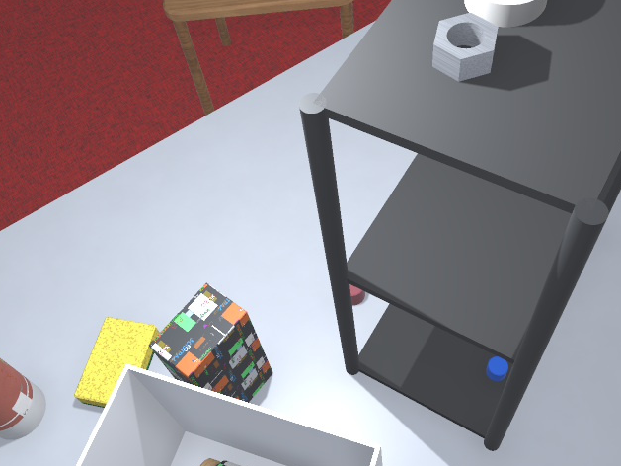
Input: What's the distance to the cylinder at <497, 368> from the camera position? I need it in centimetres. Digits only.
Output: 83.0
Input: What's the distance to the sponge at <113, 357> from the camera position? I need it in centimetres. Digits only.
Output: 89.4
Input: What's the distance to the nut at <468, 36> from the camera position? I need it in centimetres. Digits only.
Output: 46.9
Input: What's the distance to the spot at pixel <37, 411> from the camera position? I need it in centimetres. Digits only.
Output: 87.5
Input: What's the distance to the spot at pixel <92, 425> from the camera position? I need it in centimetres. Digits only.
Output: 87.9
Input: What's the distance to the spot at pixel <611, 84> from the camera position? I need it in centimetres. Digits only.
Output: 44.5
